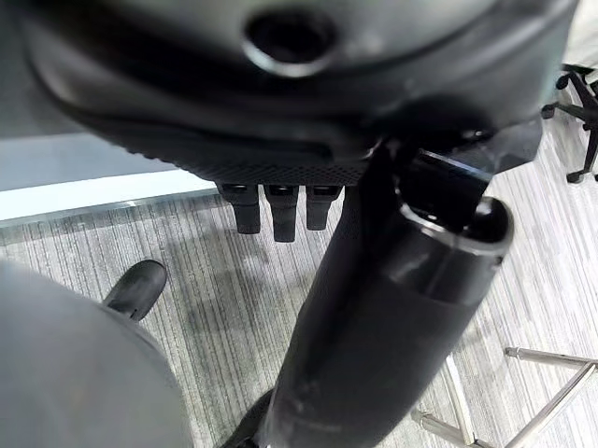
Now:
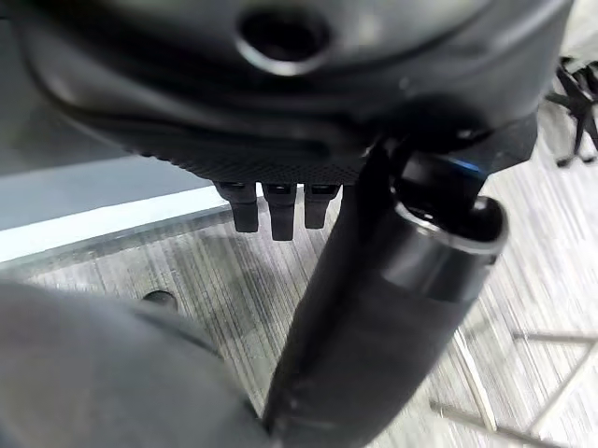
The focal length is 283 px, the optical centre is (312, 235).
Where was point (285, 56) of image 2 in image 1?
on the gripper
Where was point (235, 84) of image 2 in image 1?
on the gripper
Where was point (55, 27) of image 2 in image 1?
on the gripper
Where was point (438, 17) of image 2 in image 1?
on the gripper
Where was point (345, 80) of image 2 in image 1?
on the gripper
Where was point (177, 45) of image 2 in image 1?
on the gripper
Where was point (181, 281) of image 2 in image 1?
[170, 261]
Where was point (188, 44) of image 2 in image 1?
on the gripper
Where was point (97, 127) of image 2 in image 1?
on the gripper
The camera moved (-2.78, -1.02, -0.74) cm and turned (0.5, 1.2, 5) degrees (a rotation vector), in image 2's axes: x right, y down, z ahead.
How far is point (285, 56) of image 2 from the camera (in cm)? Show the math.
In image 1: it moves with the camera, so can't triangulate
Depth ≈ 4.6 cm
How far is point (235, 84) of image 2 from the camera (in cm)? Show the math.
In image 1: it moves with the camera, so can't triangulate
Depth ≈ 4.8 cm
